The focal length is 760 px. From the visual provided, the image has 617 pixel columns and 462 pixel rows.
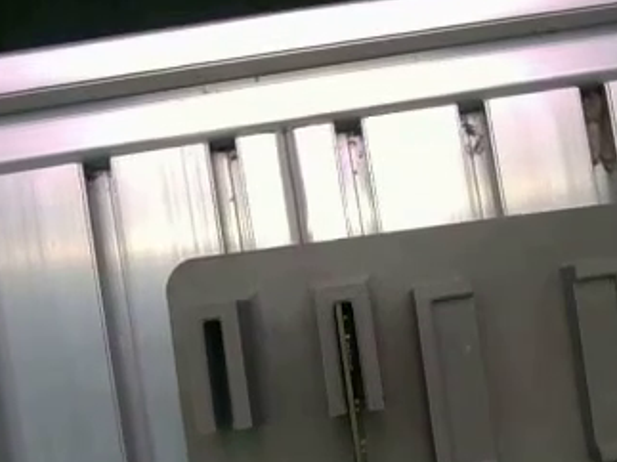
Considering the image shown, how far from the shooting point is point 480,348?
216mm

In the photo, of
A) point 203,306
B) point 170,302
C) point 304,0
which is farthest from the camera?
point 304,0

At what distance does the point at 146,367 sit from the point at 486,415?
0.342ft

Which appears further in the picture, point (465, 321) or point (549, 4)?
point (549, 4)

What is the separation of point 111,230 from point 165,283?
0.081 feet

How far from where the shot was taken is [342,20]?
9.59 inches

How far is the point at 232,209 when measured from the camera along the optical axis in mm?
243

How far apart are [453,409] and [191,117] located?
121 mm

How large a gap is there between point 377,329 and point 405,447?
0.120ft

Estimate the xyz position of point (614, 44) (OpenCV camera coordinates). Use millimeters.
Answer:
(99, -60, 241)

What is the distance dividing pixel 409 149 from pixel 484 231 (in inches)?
1.40

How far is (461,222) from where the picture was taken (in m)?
0.23

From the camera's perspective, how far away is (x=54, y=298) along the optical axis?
0.24 metres

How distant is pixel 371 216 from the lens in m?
0.24

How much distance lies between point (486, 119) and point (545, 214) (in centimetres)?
3.7

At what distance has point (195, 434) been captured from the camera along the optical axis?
227 mm

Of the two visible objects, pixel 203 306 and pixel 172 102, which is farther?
pixel 172 102

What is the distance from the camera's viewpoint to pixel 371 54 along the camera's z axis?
0.25m

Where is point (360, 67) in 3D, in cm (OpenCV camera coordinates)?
(1.7, -5.2, 24.7)

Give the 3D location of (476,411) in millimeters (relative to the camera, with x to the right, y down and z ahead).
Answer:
(49, 52, 214)

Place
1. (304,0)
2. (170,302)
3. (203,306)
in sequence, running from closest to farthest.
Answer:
1. (203,306)
2. (170,302)
3. (304,0)

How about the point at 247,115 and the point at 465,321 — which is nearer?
the point at 465,321

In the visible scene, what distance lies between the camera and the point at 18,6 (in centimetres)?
112.0
